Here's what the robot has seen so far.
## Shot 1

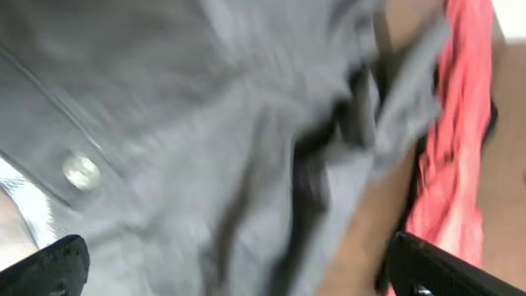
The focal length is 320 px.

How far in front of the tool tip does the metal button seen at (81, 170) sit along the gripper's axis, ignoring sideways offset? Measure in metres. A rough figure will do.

Around 0.09m

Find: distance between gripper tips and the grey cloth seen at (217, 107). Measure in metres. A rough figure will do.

Around 0.17m

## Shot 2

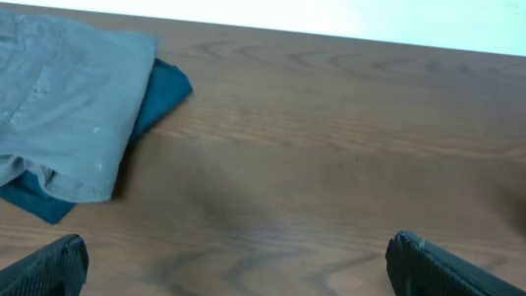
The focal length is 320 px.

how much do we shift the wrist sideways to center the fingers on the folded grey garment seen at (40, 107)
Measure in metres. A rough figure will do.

Left 0.26m

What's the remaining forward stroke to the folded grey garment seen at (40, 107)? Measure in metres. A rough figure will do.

Around 0.32m

